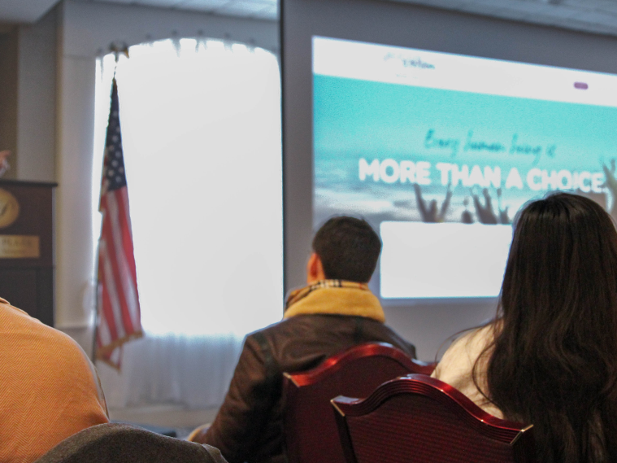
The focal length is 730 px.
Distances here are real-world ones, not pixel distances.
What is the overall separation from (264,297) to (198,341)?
0.59m

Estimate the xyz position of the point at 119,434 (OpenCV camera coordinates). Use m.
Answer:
(-0.22, 0.23, 0.84)

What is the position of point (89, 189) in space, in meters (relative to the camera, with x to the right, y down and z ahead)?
(-1.52, -0.29, 5.07)

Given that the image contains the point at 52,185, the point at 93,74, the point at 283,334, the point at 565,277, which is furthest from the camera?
the point at 93,74

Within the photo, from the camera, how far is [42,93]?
5.08m

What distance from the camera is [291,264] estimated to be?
430 cm

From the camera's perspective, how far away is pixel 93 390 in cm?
132

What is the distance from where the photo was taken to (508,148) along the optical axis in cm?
488

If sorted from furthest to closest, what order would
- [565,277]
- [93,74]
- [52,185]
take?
[93,74] → [52,185] → [565,277]

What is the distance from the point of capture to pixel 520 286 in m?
1.26

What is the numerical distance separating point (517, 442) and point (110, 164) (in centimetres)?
410

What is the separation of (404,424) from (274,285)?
4.25 meters

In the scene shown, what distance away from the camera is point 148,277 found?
5.13 metres

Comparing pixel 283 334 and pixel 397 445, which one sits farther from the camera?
pixel 283 334

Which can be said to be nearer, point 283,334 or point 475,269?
point 283,334

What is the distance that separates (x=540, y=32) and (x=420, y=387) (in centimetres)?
441

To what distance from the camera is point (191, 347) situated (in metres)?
5.28

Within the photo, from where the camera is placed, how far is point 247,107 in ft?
18.0

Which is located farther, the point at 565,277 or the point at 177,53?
the point at 177,53

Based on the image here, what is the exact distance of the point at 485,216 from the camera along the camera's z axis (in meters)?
4.78

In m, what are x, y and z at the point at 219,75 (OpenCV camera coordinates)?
(-0.66, -1.16, 5.44)

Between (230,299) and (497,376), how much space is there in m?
4.27

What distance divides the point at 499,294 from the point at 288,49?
315 centimetres
